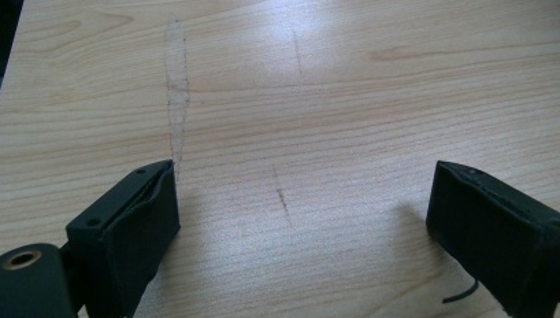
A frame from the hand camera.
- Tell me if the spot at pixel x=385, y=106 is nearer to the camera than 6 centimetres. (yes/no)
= no
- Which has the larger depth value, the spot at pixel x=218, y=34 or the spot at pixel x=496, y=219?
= spot at pixel x=218, y=34
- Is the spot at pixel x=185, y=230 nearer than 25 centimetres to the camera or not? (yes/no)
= yes
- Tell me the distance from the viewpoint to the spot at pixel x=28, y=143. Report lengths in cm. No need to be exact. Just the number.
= 12
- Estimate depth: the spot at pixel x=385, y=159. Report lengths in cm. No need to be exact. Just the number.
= 11
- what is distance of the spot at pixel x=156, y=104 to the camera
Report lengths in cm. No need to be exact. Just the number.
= 12
